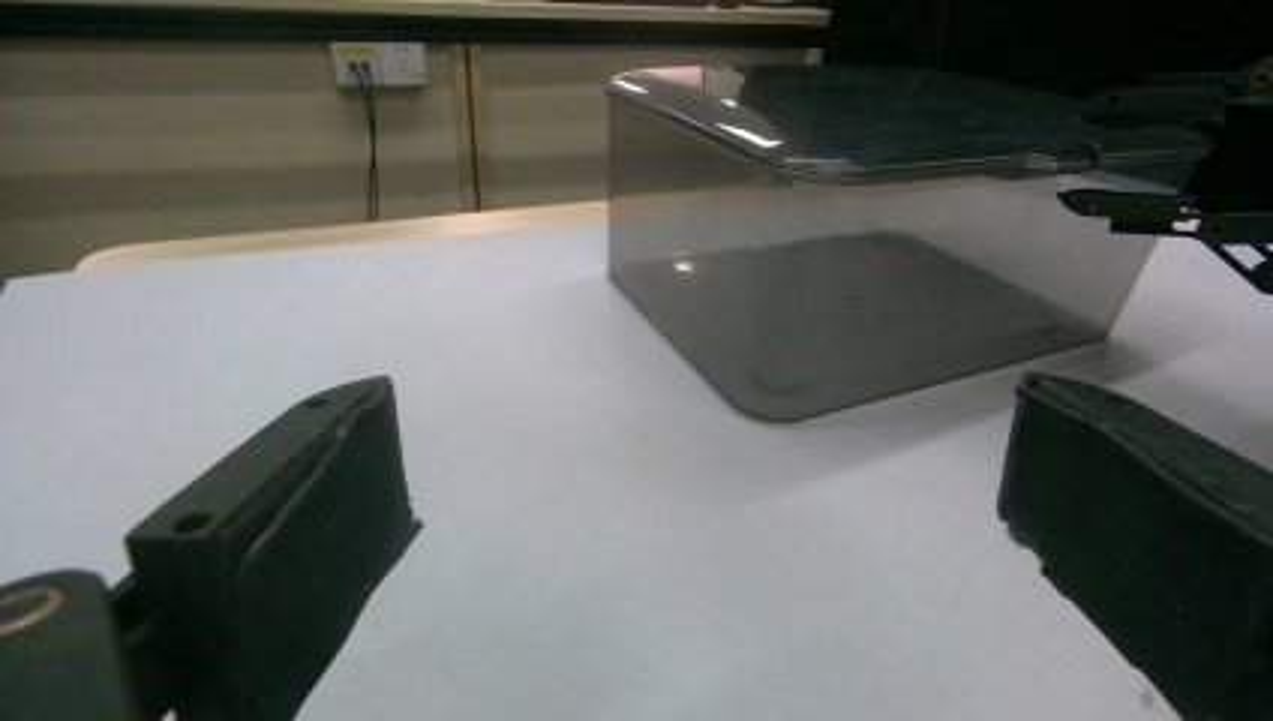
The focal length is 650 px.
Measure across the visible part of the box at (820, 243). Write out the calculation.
True size ~ 25.3 cm
Edge pixels: (610, 243), (1154, 243)
Size in the image = 1154 - 610 = 544 px
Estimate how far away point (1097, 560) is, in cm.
7.7
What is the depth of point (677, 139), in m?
0.26
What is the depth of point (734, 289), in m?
0.24
